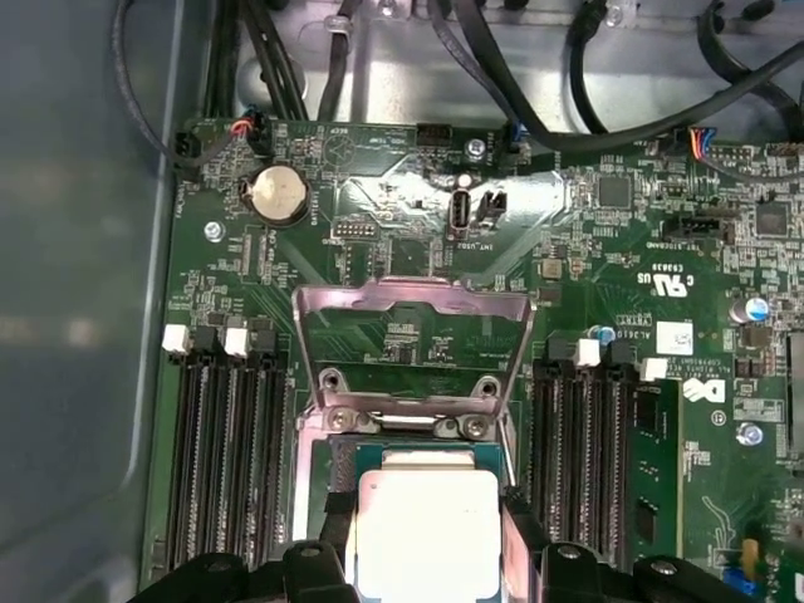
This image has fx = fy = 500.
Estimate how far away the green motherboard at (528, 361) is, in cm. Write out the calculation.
True size ≈ 21.8 cm
Edges: (167, 352), (796, 368)
Size in the image = √((796 − 167)² + (368 − 352)²) = 629 px
Distance from the camera = focal length × true size ÷ size in the image = 500 × 21.8 ÷ 629 = 17.3 cm
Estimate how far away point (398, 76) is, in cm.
20.3
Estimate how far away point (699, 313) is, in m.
0.179
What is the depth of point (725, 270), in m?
0.180
